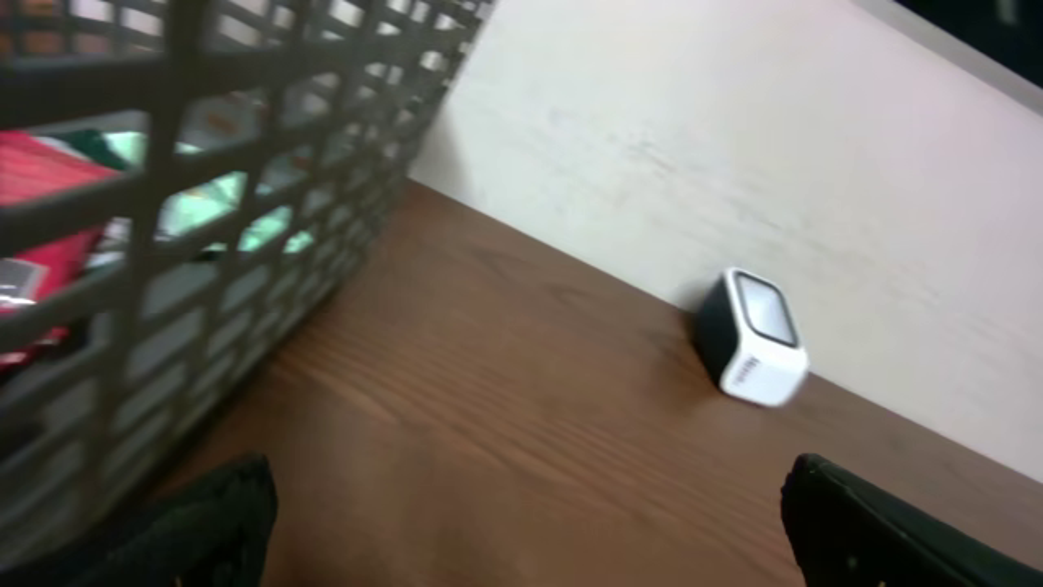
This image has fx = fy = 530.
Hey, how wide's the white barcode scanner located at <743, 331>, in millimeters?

I'd estimate 98 mm.

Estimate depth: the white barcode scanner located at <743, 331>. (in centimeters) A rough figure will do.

Its depth is about 50 cm.

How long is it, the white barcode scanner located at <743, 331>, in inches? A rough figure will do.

Probably 5 in.

